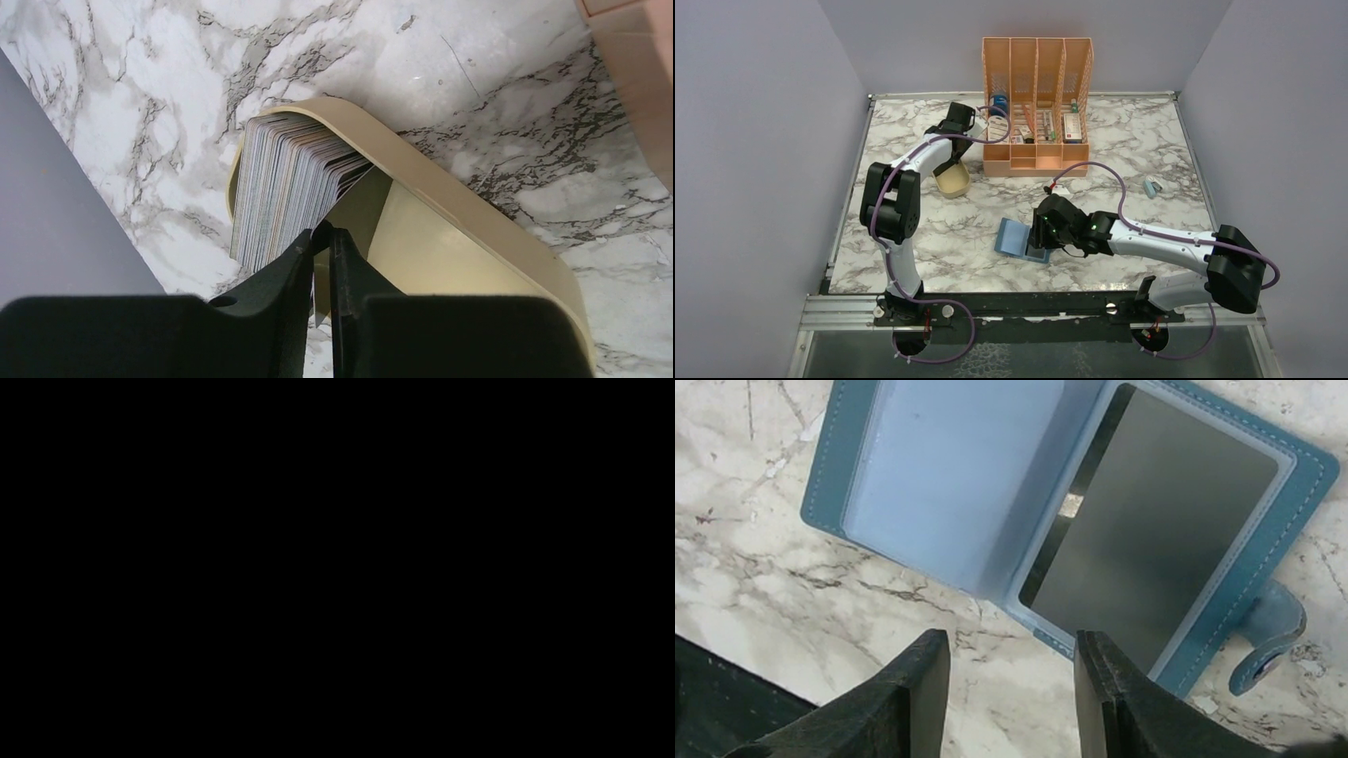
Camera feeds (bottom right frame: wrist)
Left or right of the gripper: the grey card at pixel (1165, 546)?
Relative to my fingers, the grey card at pixel (1165, 546) is on my right.

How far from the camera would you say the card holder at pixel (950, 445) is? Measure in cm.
The camera is separated from the card holder at pixel (950, 445) by 19.4 cm.

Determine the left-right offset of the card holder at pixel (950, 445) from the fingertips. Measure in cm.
The off-center distance of the card holder at pixel (950, 445) from the gripper centerline is 2.2 cm to the left.

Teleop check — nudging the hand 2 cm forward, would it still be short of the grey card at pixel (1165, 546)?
Yes.

